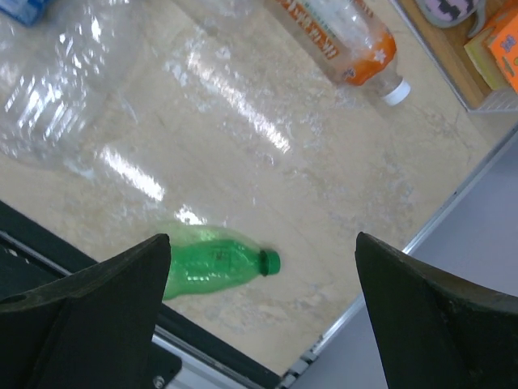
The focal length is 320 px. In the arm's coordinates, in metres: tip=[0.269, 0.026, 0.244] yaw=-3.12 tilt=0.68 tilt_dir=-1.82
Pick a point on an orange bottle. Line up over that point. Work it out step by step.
Orange bottle: pixel (350, 42)
Spot straight below the gripper: (221, 171)
Gap right in the picture ≈ 0.124 m
Gap up in the picture ≈ 0.132 m
Picture right, in the arm's axes = (cos(yaw), sin(yaw)) = (cos(-3.12), sin(-3.12)) = (-1.000, -0.022)
Picture up, in the arm's axes = (-sin(yaw), cos(yaw)) = (0.022, -1.000)
Move = gap right × picture right + gap up × picture up = 0.124 × (-1.000, -0.022) + 0.132 × (0.022, -1.000) = (-0.121, -0.135) m
New position = tip + move = (0.269, 0.026) + (-0.121, -0.135) = (0.148, -0.109) m
Length of the move = √((-0.121)² + (-0.135)²) = 0.181 m
Lined up already (within 0.02 m)? 0.181 ≥ 0.02, so no
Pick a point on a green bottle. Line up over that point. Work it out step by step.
Green bottle: pixel (213, 258)
Spot straight below the gripper: (221, 171)
Gap right in the picture ≈ -0.015 m
Gap up in the picture ≈ -0.090 m
Picture right, in the arm's axes = (cos(yaw), sin(yaw)) = (cos(-3.12), sin(-3.12)) = (-1.000, -0.022)
Picture up, in the arm's axes = (-sin(yaw), cos(yaw)) = (0.022, -1.000)
Move = gap right × picture right + gap up × picture up = -0.015 × (-1.000, -0.022) + (-0.090) × (0.022, -1.000) = (0.013, 0.090) m
New position = tip + move = (0.269, 0.026) + (0.013, 0.090) = (0.282, 0.116) m
Length of the move = √(0.013² + 0.090²) = 0.091 m
Lined up already (within 0.02 m)? 0.091 ≥ 0.02, so no
